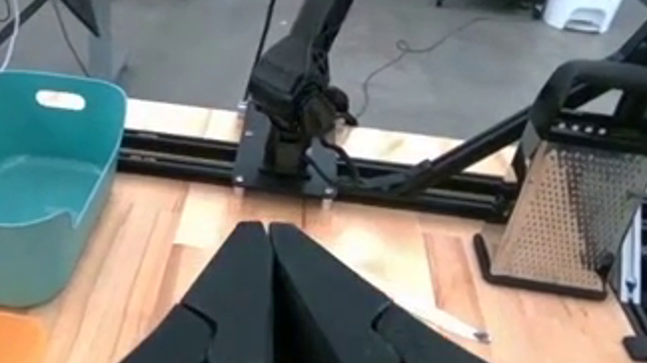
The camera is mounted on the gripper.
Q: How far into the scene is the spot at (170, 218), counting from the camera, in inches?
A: 28.6 in.
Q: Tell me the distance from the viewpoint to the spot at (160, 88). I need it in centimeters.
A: 270.5 cm.
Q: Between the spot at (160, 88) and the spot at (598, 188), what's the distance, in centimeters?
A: 227.8 cm.
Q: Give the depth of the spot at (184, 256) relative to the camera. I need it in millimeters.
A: 682 mm.
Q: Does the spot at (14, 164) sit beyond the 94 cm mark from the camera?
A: No.
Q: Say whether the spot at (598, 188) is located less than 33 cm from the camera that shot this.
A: No.
